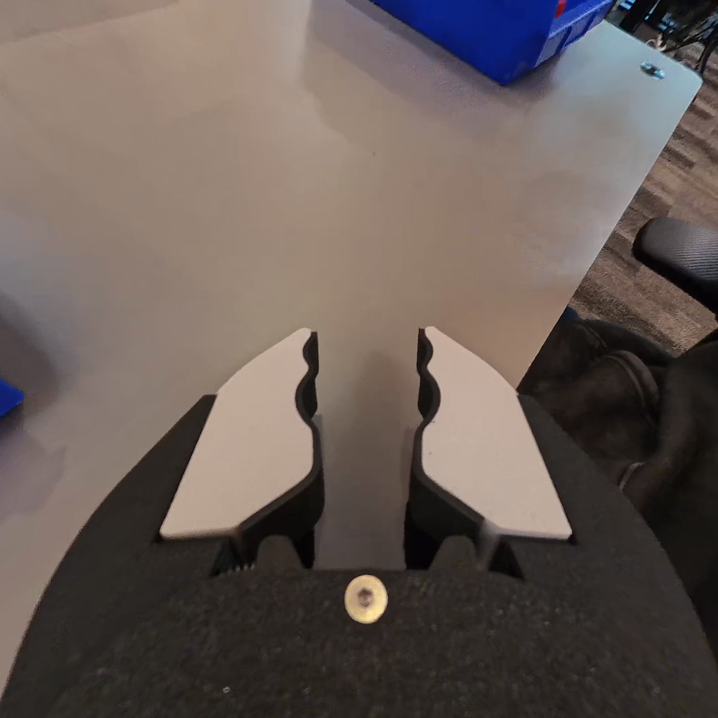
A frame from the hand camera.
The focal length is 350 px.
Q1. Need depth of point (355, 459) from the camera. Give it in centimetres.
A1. 17.0 centimetres

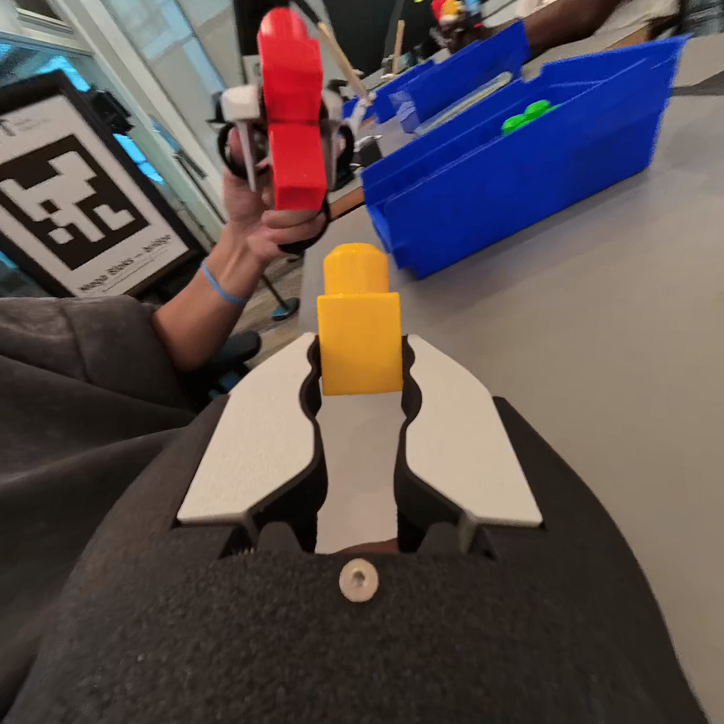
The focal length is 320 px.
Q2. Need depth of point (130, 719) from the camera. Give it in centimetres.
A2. 3.7 centimetres

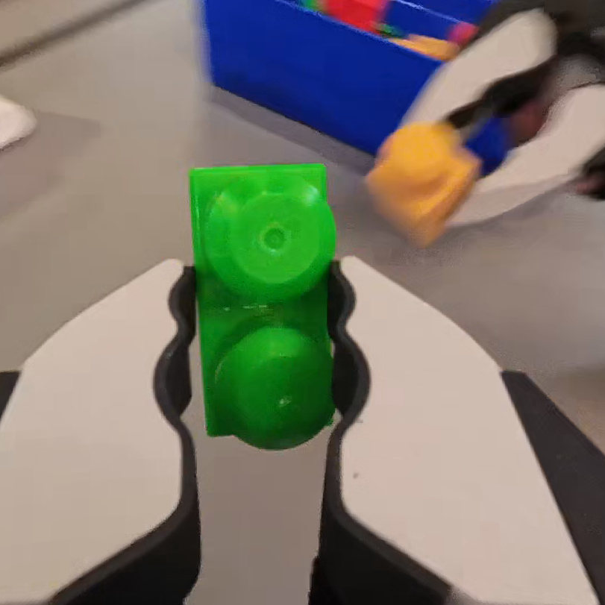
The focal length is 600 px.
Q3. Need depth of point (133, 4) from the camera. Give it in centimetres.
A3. 65.4 centimetres

